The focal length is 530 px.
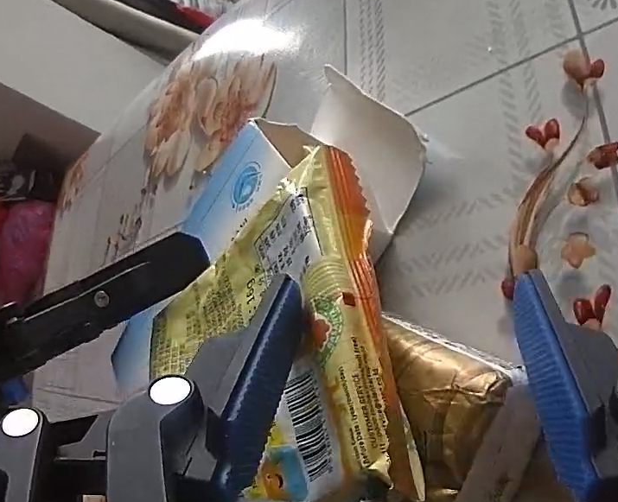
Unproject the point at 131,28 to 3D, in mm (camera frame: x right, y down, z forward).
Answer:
(-485, -550, 1251)

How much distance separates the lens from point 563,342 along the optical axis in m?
0.086

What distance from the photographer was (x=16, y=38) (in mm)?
1026

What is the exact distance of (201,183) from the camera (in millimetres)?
274

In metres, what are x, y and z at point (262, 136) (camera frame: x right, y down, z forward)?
(-0.016, -0.038, 0.176)

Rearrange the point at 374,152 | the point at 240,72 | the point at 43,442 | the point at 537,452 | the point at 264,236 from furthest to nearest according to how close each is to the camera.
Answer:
the point at 240,72, the point at 374,152, the point at 264,236, the point at 537,452, the point at 43,442

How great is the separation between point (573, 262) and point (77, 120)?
1.198 metres

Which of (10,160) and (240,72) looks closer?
(240,72)

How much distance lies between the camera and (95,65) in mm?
1174

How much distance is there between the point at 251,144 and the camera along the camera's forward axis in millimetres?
180

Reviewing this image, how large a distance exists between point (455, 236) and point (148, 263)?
0.301ft

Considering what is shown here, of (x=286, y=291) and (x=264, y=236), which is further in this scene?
(x=264, y=236)

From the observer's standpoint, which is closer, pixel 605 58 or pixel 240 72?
pixel 605 58

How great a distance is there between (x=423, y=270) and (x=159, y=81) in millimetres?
321

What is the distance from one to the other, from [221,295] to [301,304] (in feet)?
0.133

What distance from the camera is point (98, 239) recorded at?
399 mm

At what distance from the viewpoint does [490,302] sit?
0.128 metres

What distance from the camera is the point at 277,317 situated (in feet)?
0.349

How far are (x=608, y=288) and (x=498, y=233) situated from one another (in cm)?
3.5

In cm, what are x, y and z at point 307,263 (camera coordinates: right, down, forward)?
(0.0, 0.3, 11.7)

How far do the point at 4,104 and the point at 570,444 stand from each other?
127.4 cm

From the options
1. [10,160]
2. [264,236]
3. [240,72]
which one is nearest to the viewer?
[264,236]

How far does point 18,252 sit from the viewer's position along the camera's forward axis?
3.604ft
